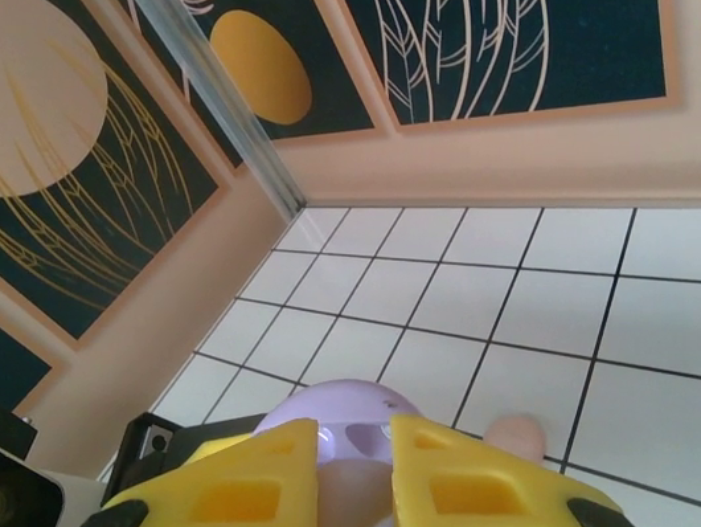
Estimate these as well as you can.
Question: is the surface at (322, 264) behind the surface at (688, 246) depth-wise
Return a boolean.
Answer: true

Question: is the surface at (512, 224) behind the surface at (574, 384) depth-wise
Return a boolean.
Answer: true

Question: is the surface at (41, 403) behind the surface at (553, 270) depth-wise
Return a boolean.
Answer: true

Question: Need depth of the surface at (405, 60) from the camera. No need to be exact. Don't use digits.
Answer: sixty-one centimetres

